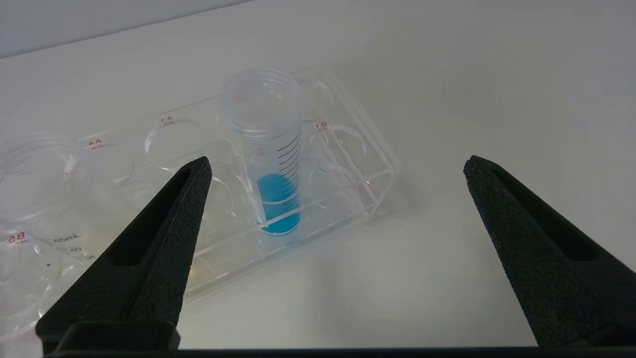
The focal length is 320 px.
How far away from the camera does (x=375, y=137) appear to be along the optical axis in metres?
0.27

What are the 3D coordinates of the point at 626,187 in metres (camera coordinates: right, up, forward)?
(0.261, -0.009, 0.267)

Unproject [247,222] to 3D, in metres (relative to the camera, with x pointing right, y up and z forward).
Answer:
(-0.047, -0.032, 0.224)

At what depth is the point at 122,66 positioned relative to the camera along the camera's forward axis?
285mm

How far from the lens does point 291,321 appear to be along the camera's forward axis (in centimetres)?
19.7

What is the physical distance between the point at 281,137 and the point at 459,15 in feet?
1.12

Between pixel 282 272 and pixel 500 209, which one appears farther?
pixel 282 272

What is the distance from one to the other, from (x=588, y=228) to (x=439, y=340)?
0.15 m

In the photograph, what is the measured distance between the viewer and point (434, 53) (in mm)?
329

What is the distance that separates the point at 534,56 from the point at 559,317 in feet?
1.19

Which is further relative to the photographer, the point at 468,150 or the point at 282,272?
the point at 468,150

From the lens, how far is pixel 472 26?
0.36m

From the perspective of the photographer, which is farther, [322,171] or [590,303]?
[322,171]

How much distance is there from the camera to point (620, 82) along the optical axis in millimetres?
332

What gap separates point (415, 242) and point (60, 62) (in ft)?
1.10

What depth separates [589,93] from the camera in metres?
0.32

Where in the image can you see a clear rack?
[348, 189]

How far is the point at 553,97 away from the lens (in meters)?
0.31
